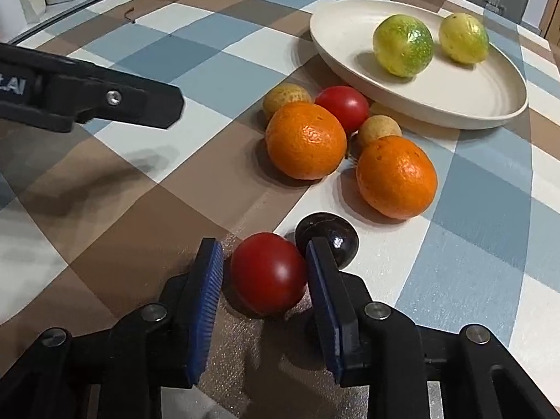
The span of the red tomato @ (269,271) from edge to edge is 0.027 m.
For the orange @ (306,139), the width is 0.039 m.
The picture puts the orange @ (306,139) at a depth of 0.158 m.
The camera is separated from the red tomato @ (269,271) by 0.116 m.
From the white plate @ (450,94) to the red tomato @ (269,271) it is 0.216 m.
